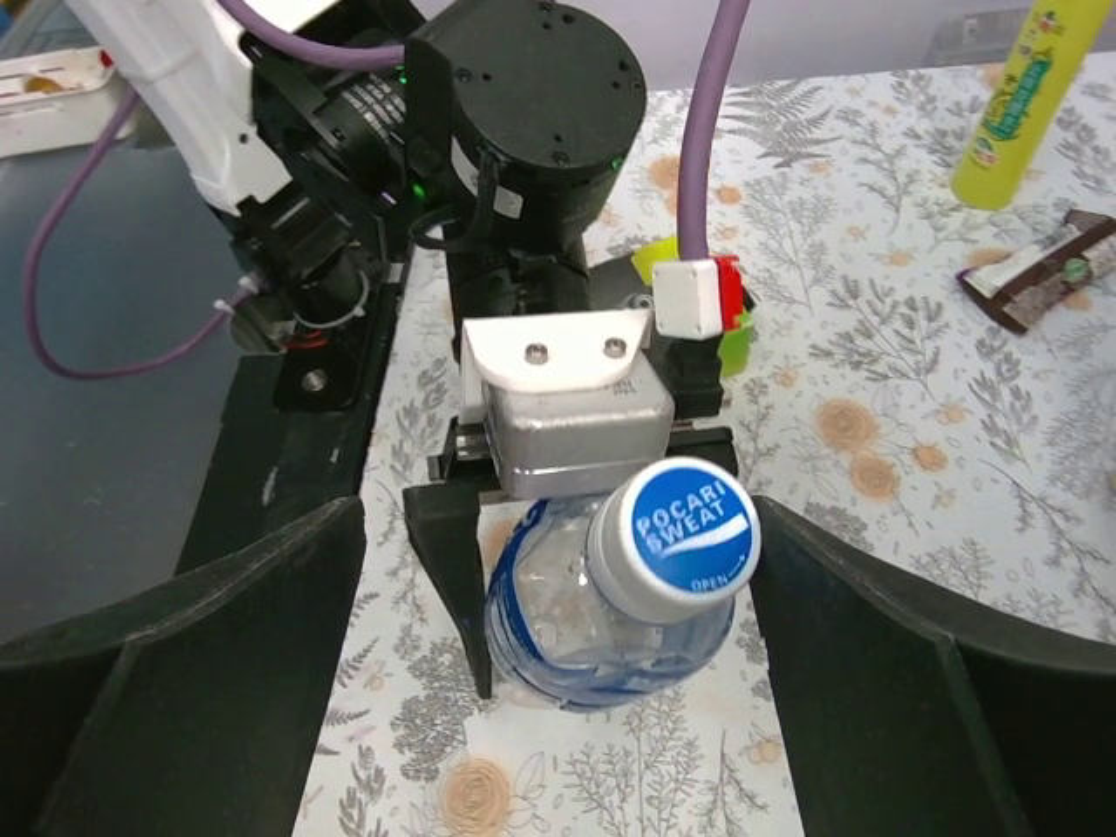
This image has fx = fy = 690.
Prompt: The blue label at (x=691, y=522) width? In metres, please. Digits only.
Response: 0.024

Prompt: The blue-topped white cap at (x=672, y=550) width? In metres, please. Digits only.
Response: 0.036

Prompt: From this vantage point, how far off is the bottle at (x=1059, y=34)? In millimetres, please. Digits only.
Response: 421

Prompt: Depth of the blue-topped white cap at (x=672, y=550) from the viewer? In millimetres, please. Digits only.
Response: 128

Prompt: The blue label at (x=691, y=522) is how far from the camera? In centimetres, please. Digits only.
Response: 13.0

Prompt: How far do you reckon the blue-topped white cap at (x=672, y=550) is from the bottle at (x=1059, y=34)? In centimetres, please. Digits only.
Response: 49.1

